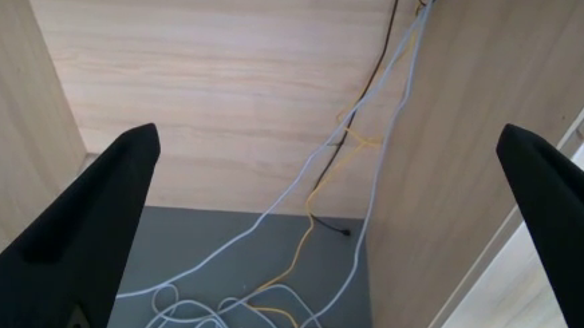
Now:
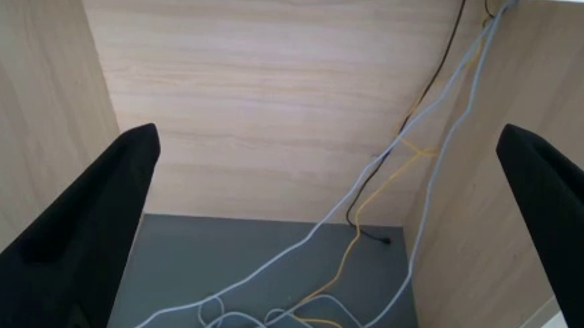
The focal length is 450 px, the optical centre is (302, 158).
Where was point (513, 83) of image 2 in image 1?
[441, 71]
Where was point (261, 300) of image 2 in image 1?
[216, 289]
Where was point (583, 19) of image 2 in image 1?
[491, 4]
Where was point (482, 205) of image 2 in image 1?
[417, 193]
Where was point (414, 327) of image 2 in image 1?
[366, 317]
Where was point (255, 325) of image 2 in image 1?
[207, 314]
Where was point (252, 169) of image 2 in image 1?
[208, 159]
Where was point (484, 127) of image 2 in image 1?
[419, 116]
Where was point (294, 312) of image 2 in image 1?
[247, 301]
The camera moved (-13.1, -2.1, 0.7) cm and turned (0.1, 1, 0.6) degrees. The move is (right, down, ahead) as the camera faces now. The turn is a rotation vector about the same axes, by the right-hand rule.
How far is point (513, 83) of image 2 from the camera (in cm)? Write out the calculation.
In image 1: (441, 71)
Lens distortion: small
Corrected for the turn = (441, 71) rotated by (-0.1, -1, -0.6) degrees = (431, 71)
Shift in x = 431 - 513 = -82 px
Pixels from centre = 431 - 302 = 129 px
Depth = (focal length * move right - pixels from centre * move ahead) / shift = (450 * (-13.1) - 129 * 0.7) / (-82) = (-5895 - 90.3) / (-82) = -5985.3 / (-82) = 73.0 cm
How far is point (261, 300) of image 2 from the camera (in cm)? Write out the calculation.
In image 1: (216, 289)
Lens distortion: small
Corrected for the turn = (216, 289) rotated by (-0.1, -1, -0.6) degrees = (209, 291)
Shift in x = 209 - 261 = -52 px
Pixels from centre = 209 - 302 = -93 px
Depth = (focal length * move right - pixels from centre * move ahead) / shift = (450 * (-13.1) - (-93) * 0.7) / (-52) = (-5895 - (-65.1)) / (-52) = -5829.9 / (-52) = 112.1 cm
